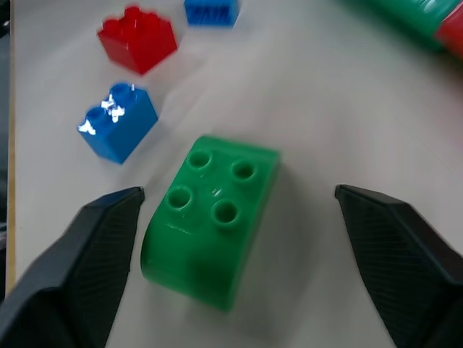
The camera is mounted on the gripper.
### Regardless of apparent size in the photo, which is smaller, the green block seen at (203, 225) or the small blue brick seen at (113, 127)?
small blue brick

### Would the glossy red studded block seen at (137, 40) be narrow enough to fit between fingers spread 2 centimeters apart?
No.

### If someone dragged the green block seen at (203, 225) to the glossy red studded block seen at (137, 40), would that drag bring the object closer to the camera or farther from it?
farther

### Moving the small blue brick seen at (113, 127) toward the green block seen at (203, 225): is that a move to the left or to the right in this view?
right

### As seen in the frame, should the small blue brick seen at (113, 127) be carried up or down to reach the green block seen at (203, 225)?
down

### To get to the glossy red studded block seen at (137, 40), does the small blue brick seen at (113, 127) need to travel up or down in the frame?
up

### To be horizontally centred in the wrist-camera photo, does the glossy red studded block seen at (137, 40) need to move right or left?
right

